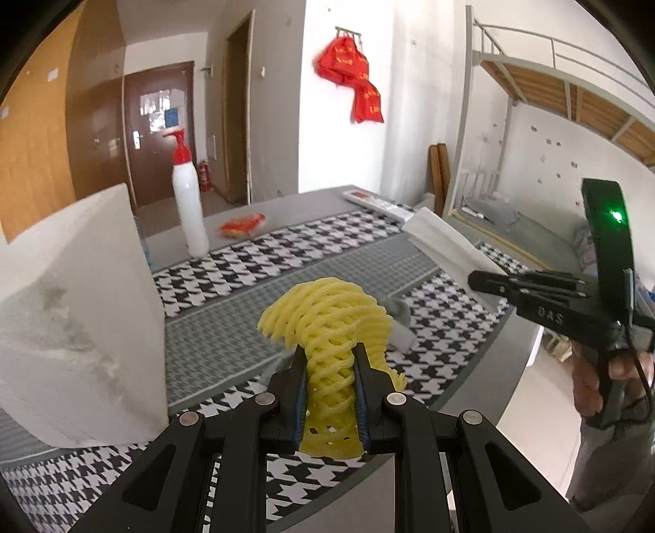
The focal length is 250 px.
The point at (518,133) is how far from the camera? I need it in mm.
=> I'd estimate 1337 millimetres.
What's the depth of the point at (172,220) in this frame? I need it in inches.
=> Approximately 89.9 inches.
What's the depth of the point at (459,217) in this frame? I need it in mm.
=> It's 1345 millimetres away.
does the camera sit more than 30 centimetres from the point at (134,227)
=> no
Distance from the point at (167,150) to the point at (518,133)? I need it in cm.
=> Estimated: 403.8 centimetres.
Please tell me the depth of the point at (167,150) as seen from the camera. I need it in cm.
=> I'd estimate 257.7 centimetres.
